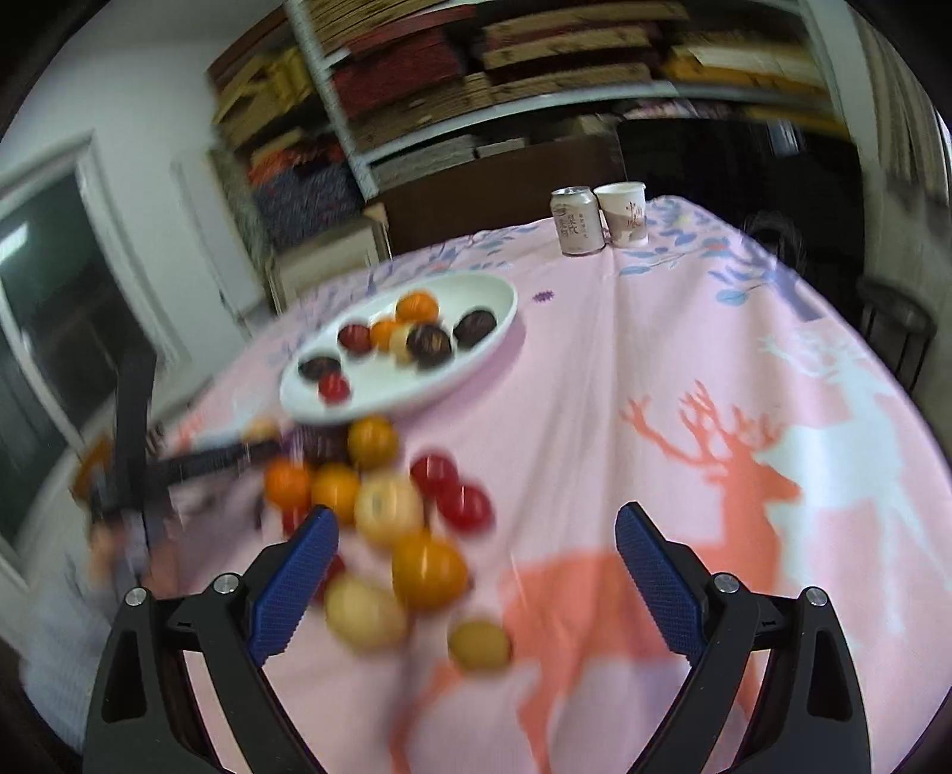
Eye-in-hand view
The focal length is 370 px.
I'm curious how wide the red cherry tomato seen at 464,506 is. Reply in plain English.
roughly 2.6 cm
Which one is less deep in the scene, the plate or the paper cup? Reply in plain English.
That would be the plate.
